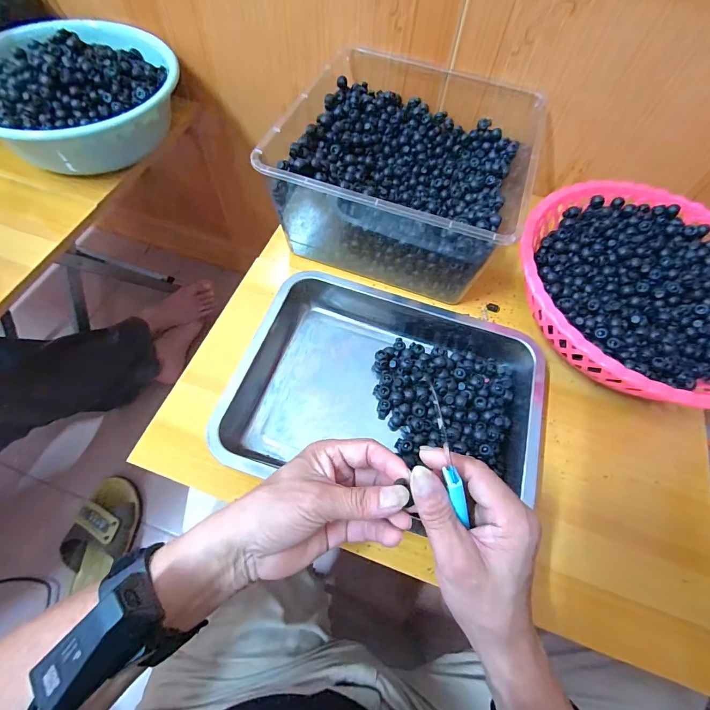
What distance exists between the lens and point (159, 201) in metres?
1.073

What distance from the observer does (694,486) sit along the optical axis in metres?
0.397

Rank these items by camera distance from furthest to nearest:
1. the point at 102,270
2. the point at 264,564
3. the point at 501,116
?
the point at 102,270 → the point at 501,116 → the point at 264,564

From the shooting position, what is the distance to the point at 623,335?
413mm

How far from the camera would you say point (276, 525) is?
0.244m

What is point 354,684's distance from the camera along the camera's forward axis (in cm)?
35.0

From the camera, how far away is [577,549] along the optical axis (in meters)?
0.367

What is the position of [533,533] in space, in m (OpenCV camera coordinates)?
(0.112, 0.112, 0.233)

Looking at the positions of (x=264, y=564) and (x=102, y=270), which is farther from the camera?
(x=102, y=270)

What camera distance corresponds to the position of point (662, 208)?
47.6 centimetres

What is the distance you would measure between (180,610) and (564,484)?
37.0 centimetres

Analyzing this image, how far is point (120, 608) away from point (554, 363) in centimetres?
47.8

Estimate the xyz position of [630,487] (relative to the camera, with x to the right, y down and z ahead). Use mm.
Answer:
(297, 143, 401)

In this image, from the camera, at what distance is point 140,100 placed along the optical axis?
0.538 meters

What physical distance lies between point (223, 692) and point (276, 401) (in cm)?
26.8

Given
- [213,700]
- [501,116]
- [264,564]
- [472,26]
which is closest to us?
[264,564]

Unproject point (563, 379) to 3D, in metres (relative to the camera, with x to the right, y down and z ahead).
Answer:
(0.257, 0.030, 0.457)

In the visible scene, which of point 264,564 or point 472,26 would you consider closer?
point 264,564

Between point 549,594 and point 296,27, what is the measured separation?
77.2 cm

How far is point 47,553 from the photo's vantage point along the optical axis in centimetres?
76.4

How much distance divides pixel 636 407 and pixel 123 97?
0.806 meters

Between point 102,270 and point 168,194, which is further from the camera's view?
point 168,194

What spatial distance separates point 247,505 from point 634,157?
26.03 inches
